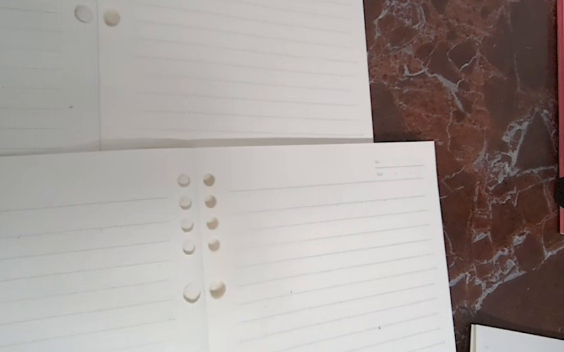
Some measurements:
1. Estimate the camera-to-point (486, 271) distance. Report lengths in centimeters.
I'd estimate 28.5 centimetres.
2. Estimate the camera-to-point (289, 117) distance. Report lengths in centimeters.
I'd estimate 23.1 centimetres.
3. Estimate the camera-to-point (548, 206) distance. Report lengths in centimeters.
I'd estimate 31.6 centimetres.
